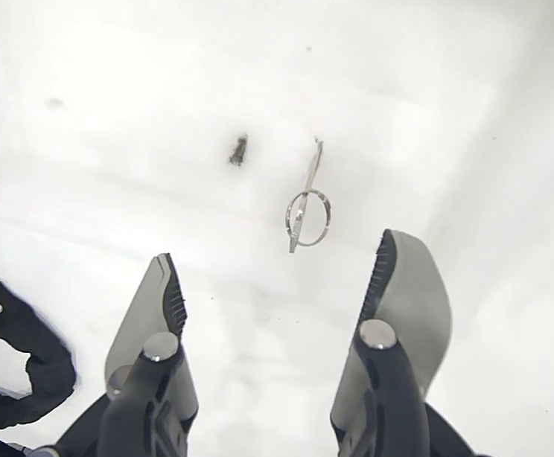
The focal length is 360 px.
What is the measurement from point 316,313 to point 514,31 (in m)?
0.180

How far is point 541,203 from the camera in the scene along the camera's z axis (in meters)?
0.179

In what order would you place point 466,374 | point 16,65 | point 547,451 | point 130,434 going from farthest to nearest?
point 547,451
point 466,374
point 16,65
point 130,434

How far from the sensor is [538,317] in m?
0.210

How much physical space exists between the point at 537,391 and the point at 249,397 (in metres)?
0.219

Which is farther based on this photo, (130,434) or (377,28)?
(377,28)

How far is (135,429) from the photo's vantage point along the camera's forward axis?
6.5cm

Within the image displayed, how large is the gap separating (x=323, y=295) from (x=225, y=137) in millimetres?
113

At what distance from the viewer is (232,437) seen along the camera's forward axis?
12.69 inches

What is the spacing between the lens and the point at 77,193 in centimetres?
21.7

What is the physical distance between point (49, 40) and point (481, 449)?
0.412 m

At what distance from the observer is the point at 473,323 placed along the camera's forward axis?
8.64 inches

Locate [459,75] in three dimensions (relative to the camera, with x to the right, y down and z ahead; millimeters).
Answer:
(80, -67, 159)

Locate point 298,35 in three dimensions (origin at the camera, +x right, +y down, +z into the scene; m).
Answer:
(0.009, -0.084, 0.161)

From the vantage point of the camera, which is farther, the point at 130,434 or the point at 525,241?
the point at 525,241

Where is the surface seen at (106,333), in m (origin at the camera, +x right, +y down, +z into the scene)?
(-0.137, 0.084, 0.274)

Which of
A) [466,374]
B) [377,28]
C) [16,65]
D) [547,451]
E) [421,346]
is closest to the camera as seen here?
[421,346]

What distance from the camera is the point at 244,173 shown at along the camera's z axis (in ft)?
0.642

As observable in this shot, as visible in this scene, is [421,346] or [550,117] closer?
[421,346]

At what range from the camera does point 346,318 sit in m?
0.233

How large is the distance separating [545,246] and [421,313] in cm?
14.7

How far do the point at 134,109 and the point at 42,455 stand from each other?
6.44 inches

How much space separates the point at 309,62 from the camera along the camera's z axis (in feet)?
0.544
